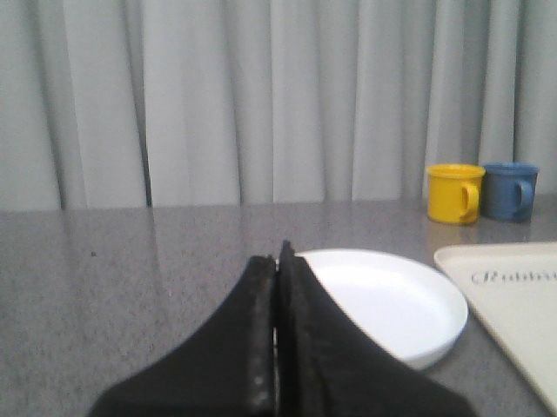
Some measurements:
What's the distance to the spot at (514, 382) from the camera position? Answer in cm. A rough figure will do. It's roughly 28 cm from the lens.
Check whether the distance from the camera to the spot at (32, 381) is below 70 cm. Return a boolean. True
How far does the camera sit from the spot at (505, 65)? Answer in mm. That's 689 mm.
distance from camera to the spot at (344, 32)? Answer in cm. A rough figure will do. It's about 69 cm away.
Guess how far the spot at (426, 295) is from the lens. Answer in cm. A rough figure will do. 39 cm, roughly.
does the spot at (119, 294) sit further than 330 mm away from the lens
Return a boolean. True
